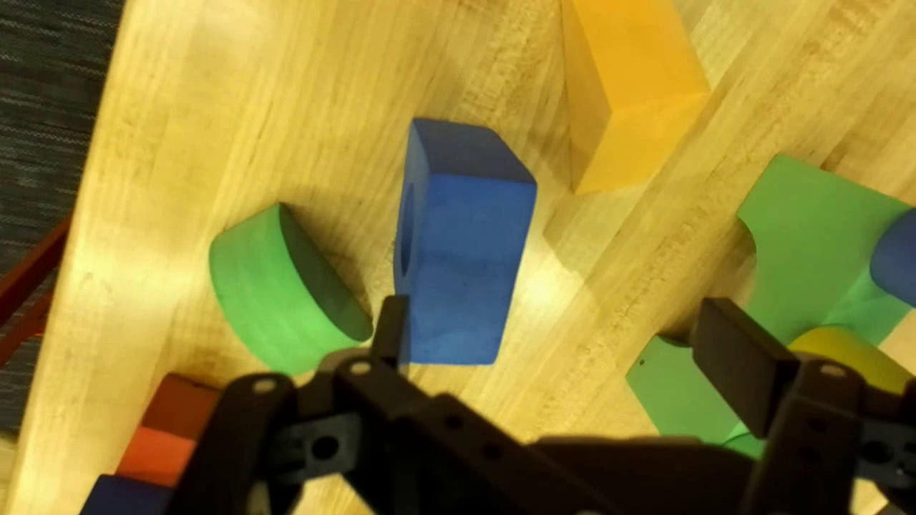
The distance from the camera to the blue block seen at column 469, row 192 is 16.6 cm.
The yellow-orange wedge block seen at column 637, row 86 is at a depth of 18.9 cm.
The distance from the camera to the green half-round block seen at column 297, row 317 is 21.9 cm.
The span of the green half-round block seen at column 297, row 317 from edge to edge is 5.1 cm.
